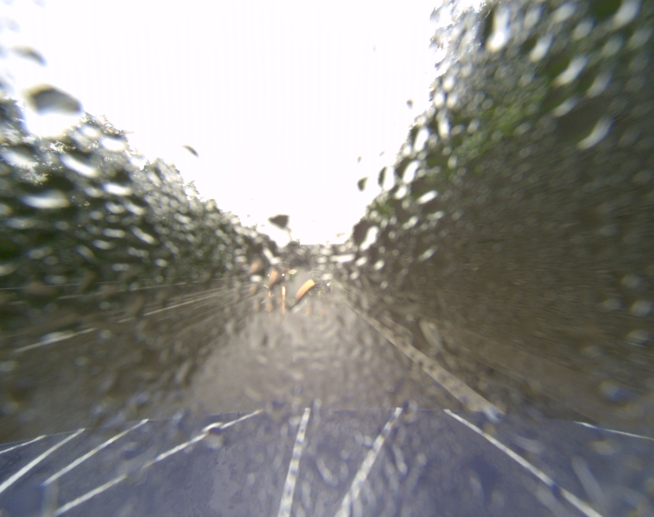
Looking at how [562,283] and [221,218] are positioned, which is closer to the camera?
[562,283]

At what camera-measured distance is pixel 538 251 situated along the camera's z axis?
4.57 metres

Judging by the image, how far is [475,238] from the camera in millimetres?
6497

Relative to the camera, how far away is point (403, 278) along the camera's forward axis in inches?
405

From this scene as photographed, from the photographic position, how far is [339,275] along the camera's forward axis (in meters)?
33.4

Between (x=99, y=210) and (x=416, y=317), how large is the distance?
3649 cm

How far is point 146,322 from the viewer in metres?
8.71

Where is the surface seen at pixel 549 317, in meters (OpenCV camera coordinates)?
(3.12, 0.85, 4.05)

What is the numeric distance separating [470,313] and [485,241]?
158 centimetres

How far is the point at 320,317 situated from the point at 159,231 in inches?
1221

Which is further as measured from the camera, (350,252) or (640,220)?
(350,252)

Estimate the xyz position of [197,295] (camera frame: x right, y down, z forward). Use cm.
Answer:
(-841, 239, 1670)

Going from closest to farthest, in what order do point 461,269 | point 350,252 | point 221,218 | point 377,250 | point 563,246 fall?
point 563,246, point 461,269, point 377,250, point 350,252, point 221,218

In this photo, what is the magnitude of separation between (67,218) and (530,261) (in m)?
34.2

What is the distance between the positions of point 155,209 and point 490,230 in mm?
38519

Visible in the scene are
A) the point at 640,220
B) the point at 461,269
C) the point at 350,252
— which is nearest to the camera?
the point at 640,220

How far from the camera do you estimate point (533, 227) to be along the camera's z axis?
4.85 m

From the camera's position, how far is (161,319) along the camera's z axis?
9348mm

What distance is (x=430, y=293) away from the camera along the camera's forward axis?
7816 millimetres

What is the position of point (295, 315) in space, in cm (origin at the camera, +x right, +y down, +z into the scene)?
(-120, 206, 963)

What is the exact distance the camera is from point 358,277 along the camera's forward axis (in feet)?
64.5

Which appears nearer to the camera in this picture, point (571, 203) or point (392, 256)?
point (571, 203)

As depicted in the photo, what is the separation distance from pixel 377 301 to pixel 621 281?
8970 mm
